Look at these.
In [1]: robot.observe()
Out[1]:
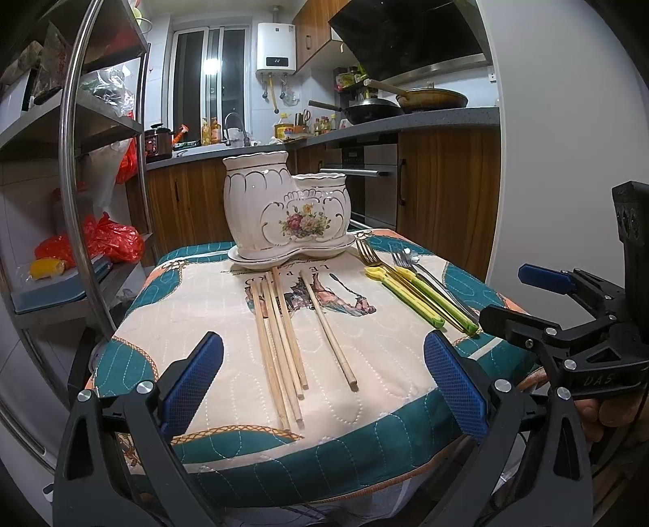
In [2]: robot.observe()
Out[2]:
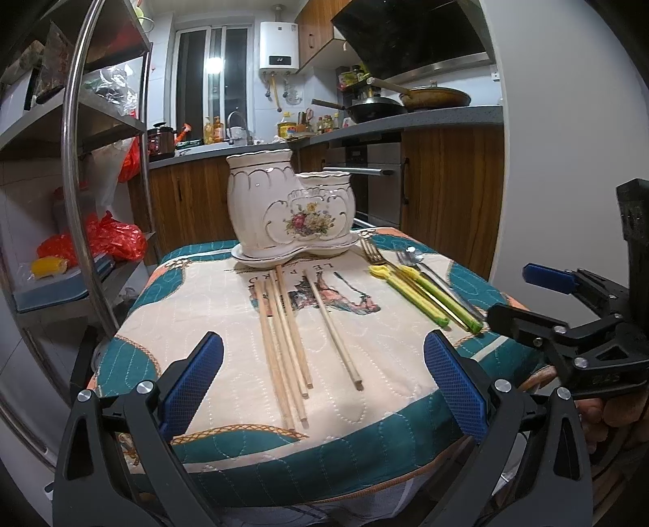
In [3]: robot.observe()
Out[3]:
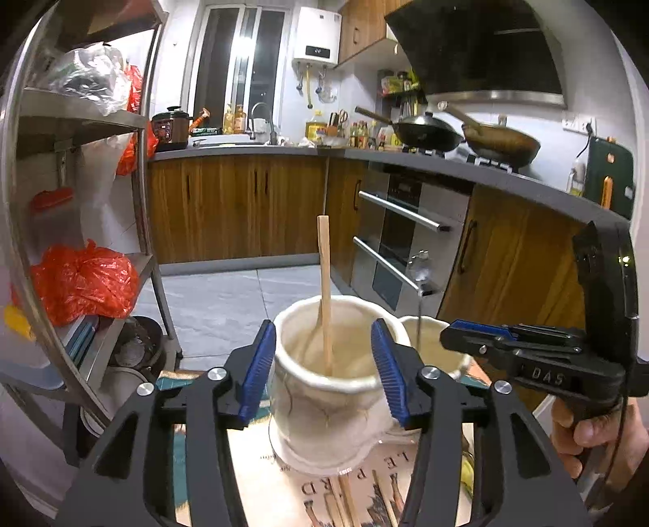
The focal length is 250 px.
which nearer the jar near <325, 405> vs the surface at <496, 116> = The jar near <325, 405>.
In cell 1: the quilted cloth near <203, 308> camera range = 24 centimeters.
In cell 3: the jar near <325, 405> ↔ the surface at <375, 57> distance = 189 centimeters.
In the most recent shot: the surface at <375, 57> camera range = 122 centimeters.
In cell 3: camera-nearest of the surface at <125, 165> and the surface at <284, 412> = The surface at <284, 412>.
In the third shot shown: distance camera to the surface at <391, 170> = 88 centimeters.
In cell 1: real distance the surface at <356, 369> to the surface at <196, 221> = 164 centimeters.
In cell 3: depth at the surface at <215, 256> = 147 centimeters.
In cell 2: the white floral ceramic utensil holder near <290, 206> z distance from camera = 30 centimeters.
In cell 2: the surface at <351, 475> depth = 10 centimeters.
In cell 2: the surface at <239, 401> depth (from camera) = 14 centimeters.
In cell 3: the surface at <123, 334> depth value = 67 centimeters.
